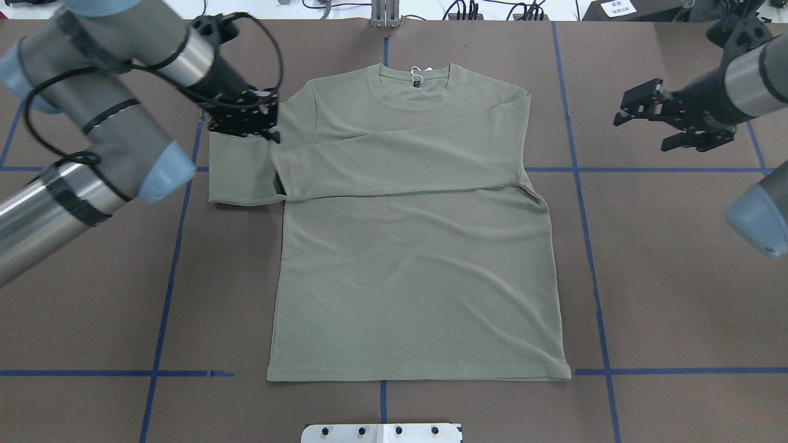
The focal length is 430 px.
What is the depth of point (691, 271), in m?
0.824
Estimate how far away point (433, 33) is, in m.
1.028
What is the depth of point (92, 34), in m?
0.457
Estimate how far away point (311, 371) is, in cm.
75.3
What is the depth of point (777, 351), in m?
0.780
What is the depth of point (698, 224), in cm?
85.9
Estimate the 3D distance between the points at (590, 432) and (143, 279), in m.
0.849
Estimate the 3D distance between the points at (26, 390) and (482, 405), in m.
0.780
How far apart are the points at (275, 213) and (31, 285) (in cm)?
45.9
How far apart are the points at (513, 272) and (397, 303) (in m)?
0.230
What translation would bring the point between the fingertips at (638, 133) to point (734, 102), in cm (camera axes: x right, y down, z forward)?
1.5, -0.1, -17.3
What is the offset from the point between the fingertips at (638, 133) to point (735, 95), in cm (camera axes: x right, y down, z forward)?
0.8, -0.6, -18.3
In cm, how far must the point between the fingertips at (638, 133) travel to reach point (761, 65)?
21.6
